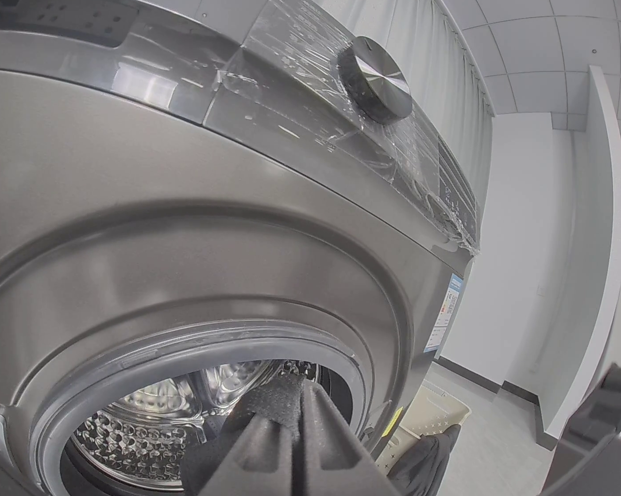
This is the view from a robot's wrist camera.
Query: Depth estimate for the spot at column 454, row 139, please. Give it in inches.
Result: Approx. 55.8 inches
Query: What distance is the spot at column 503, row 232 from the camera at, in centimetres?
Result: Approx. 189.6 centimetres
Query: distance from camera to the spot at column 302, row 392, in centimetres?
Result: Approx. 7.6 centimetres
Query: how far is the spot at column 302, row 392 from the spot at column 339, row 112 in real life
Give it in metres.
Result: Approx. 0.135 metres
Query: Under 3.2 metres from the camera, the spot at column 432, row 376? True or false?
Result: True
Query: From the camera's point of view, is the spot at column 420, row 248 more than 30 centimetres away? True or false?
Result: False
